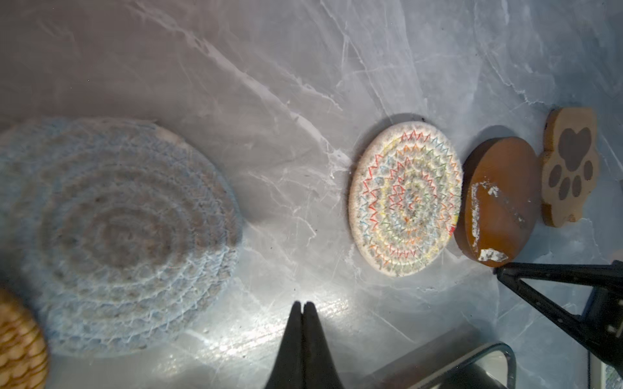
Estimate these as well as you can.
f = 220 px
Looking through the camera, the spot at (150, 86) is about 0.104 metres away.
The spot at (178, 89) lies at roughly 0.108 metres from the camera.
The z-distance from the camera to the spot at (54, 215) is 0.091 metres.
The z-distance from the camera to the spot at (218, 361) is 0.129 metres.
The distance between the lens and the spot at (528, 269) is 0.197 metres.
